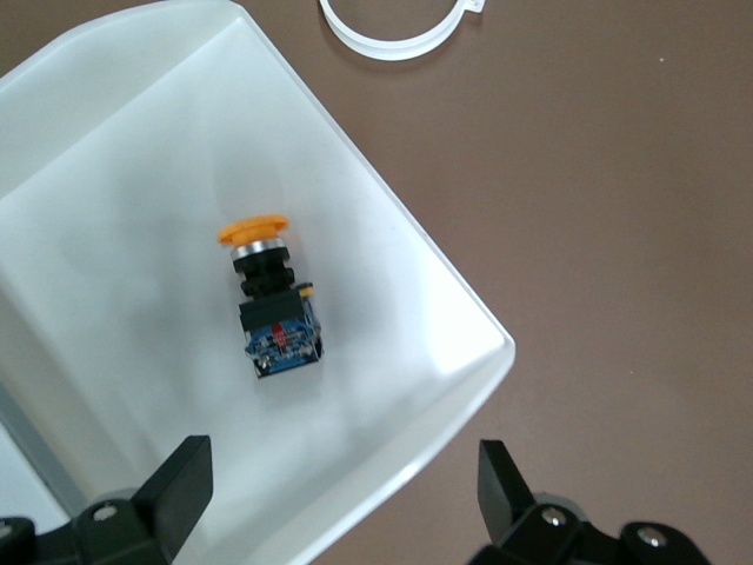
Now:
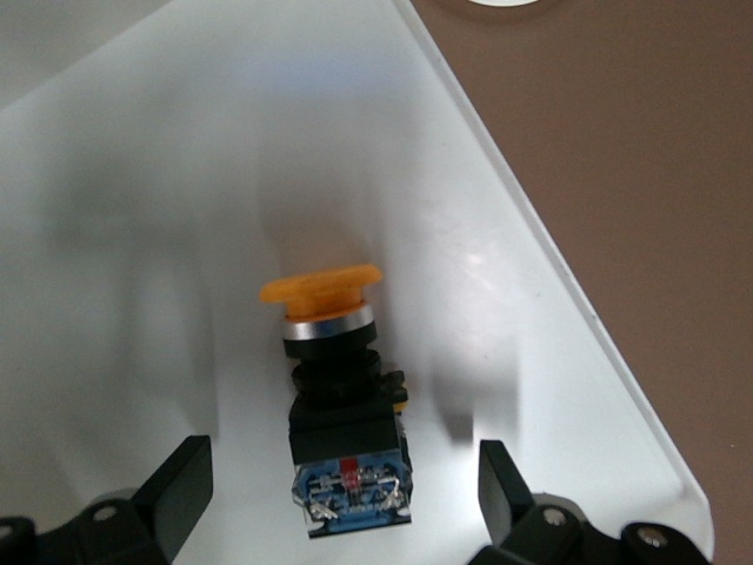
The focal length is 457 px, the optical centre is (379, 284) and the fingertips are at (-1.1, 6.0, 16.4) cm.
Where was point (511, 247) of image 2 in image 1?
[372, 203]
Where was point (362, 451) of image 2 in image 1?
[283, 319]
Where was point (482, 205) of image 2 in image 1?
[352, 179]
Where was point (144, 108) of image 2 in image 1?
[144, 147]
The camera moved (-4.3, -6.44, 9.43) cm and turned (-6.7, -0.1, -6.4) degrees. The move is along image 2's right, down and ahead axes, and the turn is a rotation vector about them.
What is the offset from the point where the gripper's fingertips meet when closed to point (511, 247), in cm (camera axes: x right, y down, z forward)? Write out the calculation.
Same point in image 1: (372, 203)
Lens distortion: small
With the camera's turn undone = (372, 203) rotated by (6.7, 0.1, 6.4) degrees = (385, 146)
Shift in x = 385 - 511 = -126 px
Pixels from centre = 385 - 379 = 6 px
Depth = (focal length × move right - pixels from centre × move ahead) / shift = (457 × (-4.3) - 6 × 9.43) / (-126) = (-1965.1 - 56.58) / (-126) = -2021.68 / (-126) = 16.0 cm
Right of the camera = (x - centre x) × depth / focal length = (511 - 379) × 16.0 / 457 = 4.6 cm
Down from the camera = (y - centre y) × depth / focal length = (247 - 284) × 16.0 / 457 = -1.3 cm
From the fingertips = (right, down, depth) - fingertips = (4.6, -1.3, 16.0) - (-1.1, 6.0, 16.4) = (5.7, -7.3, -0.4) cm
Between the fingers? no
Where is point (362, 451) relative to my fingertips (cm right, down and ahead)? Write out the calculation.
Same point in image 1: (283, 319)
Lens distortion: small
With the camera's turn undone = (283, 319) rotated by (6.7, 0.1, 6.4) degrees = (284, 255)
Shift in y = 255 - 451 = -196 px
Pixels from centre = 255 - 284 = -29 px
Depth = (focal length × move down - pixels from centre × move ahead) / shift = (457 × (-6.44) - (-29) × 9.43) / (-196) = (-2943.08 - (-273.47)) / (-196) = -2669.61 / (-196) = 13.6 cm
Right of the camera = (x - centre x) × depth / focal length = (362 - 379) × 13.6 / 457 = -0.5 cm
Down from the camera = (y - centre y) × depth / focal length = (451 - 284) × 13.6 / 457 = 5.0 cm
From the fingertips = (right, down, depth) - fingertips = (-0.5, 5.0, 13.6) - (-1.1, 6.0, 16.4) = (0.6, -1.0, -2.8) cm
Between the fingers? maybe
